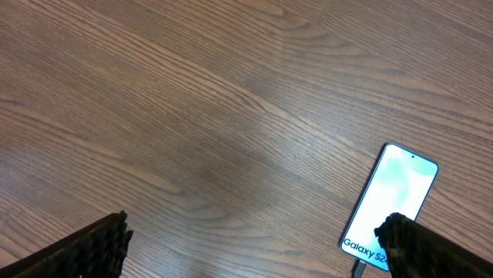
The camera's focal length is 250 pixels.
Input: gripper to the phone at pixel (404, 174): go left or go right?
Output: right
